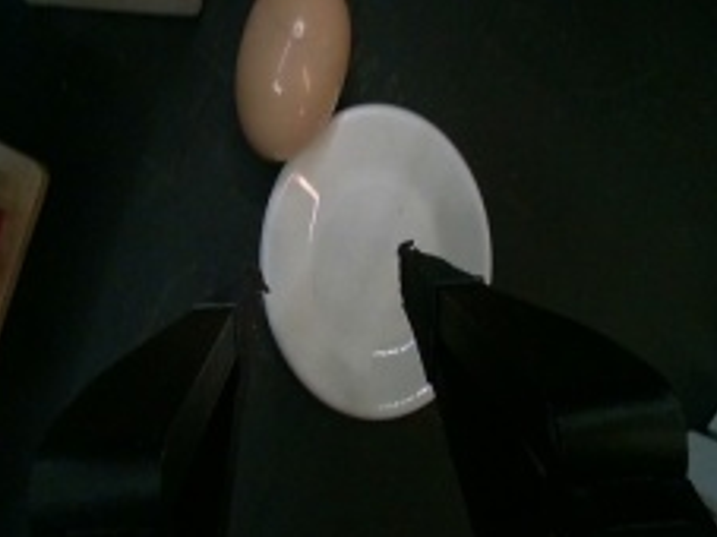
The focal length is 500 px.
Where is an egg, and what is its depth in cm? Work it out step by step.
Position in the image: (295, 55)
Opposite edges: (242, 51), (346, 77)
Apparent size = sqrt((346 - 242)^2 + (77 - 51)^2) = 107 px
Physical size ≈ 4.3 cm
Depth = focal length * physical size / apparent size = 500 * 4.3 / 107 = 20.1 cm
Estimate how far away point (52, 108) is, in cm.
22.2
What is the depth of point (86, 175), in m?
0.220
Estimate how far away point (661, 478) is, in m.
0.072
